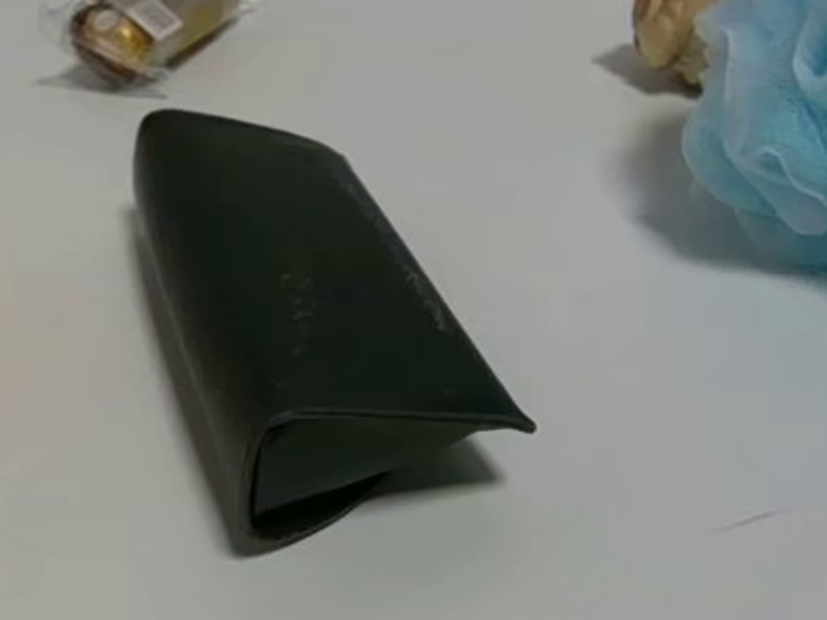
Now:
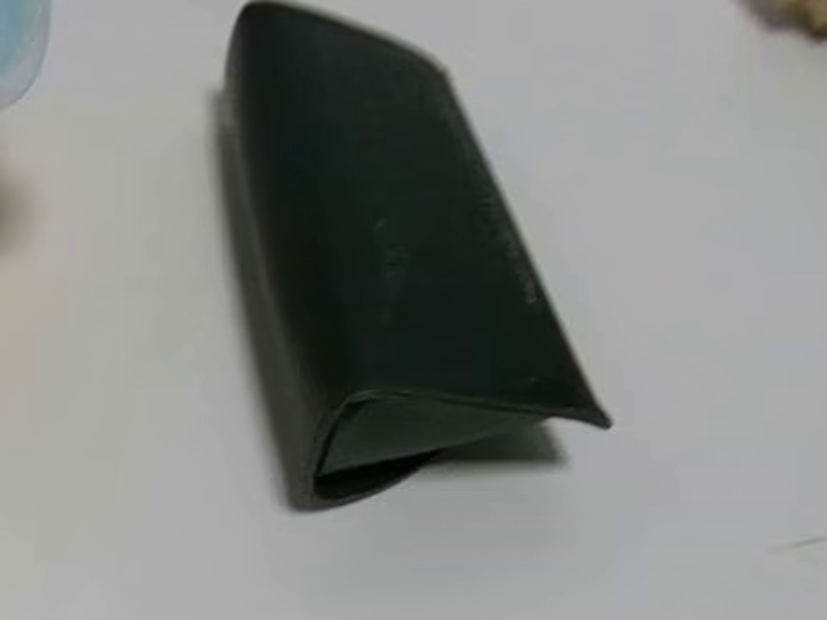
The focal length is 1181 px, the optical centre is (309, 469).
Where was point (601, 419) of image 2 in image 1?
[524, 424]
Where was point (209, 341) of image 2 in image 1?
[139, 419]
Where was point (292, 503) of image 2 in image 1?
[233, 550]
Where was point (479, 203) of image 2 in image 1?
[382, 253]
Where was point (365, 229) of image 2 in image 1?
[271, 283]
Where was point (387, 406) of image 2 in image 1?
[307, 430]
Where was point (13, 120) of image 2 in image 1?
out of view
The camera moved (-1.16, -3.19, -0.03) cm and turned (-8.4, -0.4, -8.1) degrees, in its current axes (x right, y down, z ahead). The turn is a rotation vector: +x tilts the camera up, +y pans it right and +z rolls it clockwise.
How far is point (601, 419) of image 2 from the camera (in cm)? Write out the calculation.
Same point in image 1: (524, 424)
Lens distortion: small
With the camera's turn undone = (524, 424) rotated by (8.4, 0.4, 8.1) degrees = (552, 281)
Disparity in y = 281 - 419 = -138 px
Pixels from centre = 281 - 469 = -188 px
Depth = (focal length · move down - pixels from centre · move ahead) / disparity = (1181 · (-3.19) - (-188) · (-0.03)) / (-138) = (-3767.39 - 5.64) / (-138) = -3773.03 / (-138) = 27.3 cm
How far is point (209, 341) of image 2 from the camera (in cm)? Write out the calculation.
Same point in image 1: (139, 419)
Lens distortion: small
With the camera's turn undone = (139, 419) rotated by (8.4, 0.4, 8.1) degrees = (166, 220)
Disparity in y = 220 - 341 = -121 px
Pixels from centre = 220 - 469 = -249 px
Depth = (focal length · move down - pixels from centre · move ahead) / disparity = (1181 · (-3.19) - (-249) · (-0.03)) / (-121) = (-3767.39 - 7.47) / (-121) = -3774.86 / (-121) = 31.2 cm
